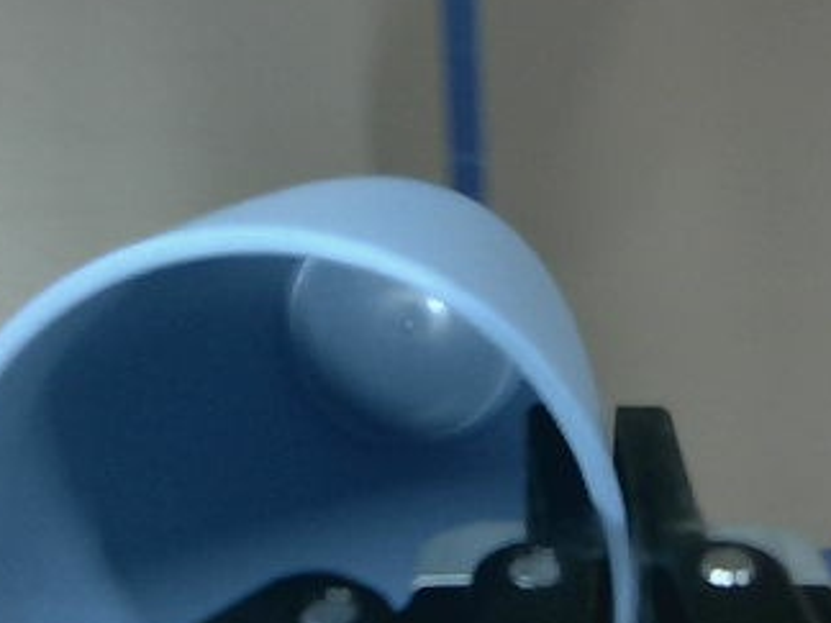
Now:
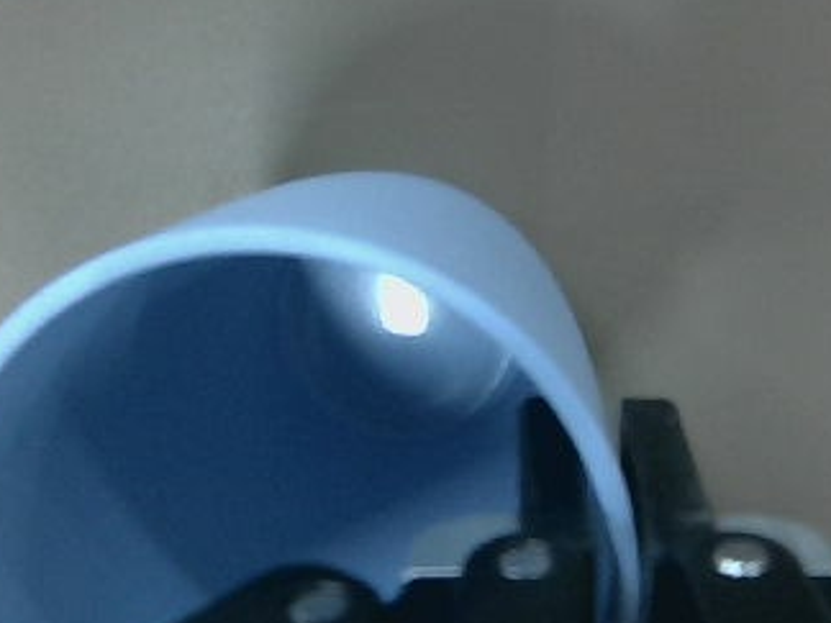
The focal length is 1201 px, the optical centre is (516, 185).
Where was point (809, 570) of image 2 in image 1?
on the gripper
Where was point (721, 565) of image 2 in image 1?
on the gripper
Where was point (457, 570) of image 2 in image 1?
on the gripper
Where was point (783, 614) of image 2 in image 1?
on the gripper
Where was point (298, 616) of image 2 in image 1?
on the gripper
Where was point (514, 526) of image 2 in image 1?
on the gripper
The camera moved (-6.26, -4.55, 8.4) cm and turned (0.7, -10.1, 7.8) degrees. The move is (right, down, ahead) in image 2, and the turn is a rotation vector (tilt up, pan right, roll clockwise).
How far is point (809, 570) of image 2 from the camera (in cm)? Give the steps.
In image 1: it moves with the camera, so can't triangulate
Depth ≈ 11.7 cm
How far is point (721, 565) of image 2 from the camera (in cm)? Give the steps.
In image 1: it moves with the camera, so can't triangulate
Depth ≈ 11.6 cm
